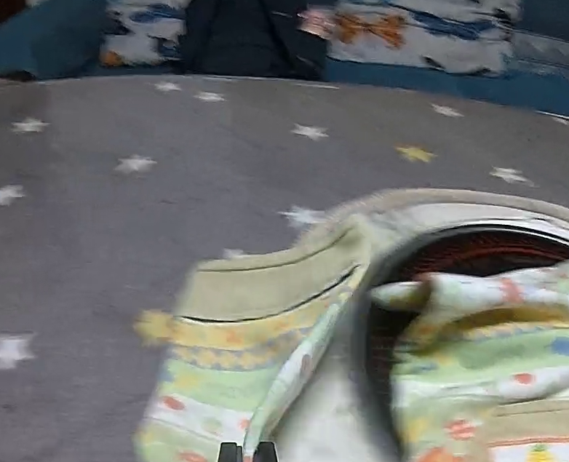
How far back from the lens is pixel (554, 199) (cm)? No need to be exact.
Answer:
Looks like 37 cm.
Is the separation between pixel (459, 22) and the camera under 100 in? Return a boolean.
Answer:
True
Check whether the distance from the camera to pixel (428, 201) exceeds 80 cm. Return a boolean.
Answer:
False
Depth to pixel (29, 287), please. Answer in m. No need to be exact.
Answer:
The depth is 0.27 m.
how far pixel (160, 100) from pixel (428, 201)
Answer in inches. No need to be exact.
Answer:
Around 10 in.
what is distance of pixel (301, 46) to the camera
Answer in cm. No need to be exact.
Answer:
About 126 cm from the camera.
